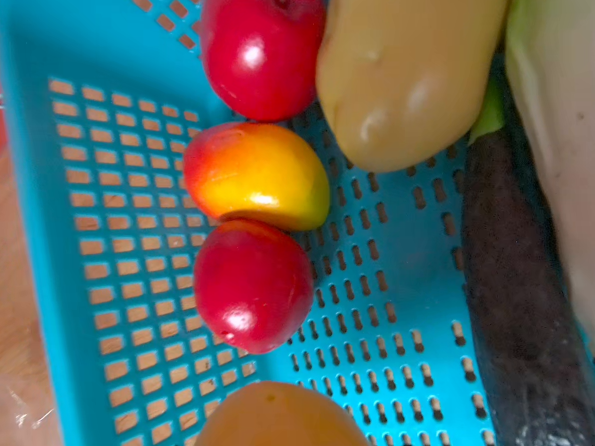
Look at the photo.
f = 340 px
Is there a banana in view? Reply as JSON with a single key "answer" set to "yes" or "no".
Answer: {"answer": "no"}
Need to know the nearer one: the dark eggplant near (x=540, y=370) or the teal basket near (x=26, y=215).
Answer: dark eggplant
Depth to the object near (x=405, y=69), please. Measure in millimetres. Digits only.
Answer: 113
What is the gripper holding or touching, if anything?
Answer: No gripper is visible in the photo, so nothing can be seen being held or touched.
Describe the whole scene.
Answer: A blue plastic container with rows of holes holds several pieces of produce, seen from above. There are shiny red round items, a red and yellow one, larger yellowish and orange ones, and a long dark item beside something pale. A brownish surface shows at the left edge.
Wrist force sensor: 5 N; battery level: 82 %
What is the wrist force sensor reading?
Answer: 5 N
